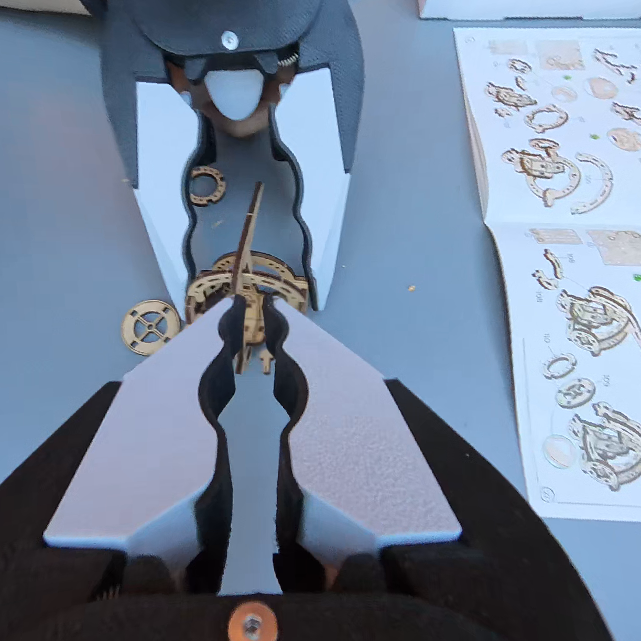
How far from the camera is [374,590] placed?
5.7 centimetres

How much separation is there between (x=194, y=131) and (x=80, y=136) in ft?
0.421

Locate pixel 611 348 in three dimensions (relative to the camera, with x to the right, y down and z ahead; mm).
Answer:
(137, 14, 226)

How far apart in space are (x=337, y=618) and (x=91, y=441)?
0.173 feet

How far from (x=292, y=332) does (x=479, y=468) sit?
53mm

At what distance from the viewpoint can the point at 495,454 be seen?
0.679 ft

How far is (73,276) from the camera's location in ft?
0.696

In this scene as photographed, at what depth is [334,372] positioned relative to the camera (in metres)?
0.099

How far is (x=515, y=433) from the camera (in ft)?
0.696

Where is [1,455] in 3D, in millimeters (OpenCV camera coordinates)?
(-149, 63, 176)

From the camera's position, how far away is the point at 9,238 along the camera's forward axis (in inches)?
8.47

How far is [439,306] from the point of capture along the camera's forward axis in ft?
0.762

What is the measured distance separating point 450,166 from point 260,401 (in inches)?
7.06

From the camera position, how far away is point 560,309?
0.748 feet

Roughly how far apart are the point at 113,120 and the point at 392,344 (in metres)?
0.162

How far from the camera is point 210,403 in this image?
0.091 metres

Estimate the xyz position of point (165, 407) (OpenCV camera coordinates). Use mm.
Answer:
(-33, 18, 83)
